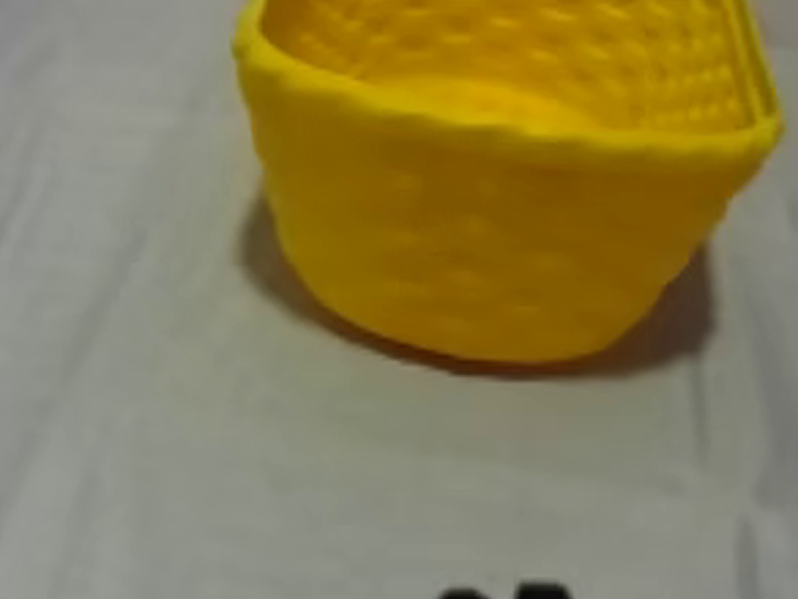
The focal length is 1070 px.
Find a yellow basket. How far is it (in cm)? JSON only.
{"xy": [504, 72], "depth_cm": 49.6}
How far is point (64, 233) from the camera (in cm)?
38.0
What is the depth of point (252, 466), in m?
0.328
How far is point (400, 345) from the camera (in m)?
0.376
